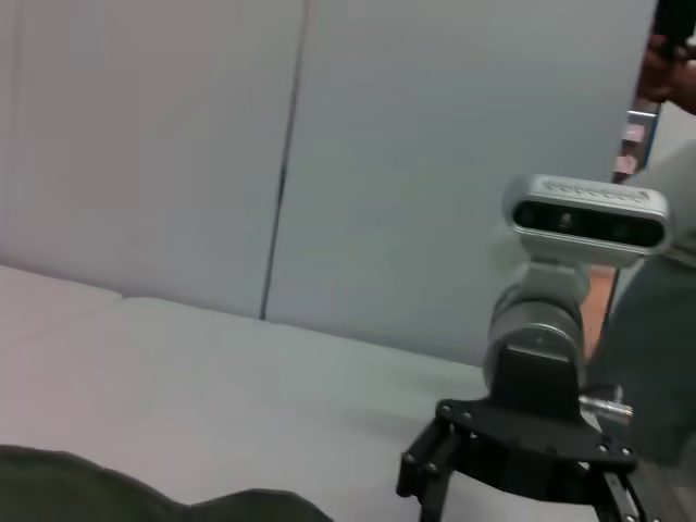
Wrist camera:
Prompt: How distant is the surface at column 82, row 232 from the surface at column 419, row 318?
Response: 464 mm.

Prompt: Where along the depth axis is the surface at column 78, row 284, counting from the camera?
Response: 891 mm.

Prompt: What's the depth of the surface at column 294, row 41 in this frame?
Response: 793 mm.

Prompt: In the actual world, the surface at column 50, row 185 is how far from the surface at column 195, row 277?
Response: 232 mm.

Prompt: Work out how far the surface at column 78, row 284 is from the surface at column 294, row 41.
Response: 426 mm.

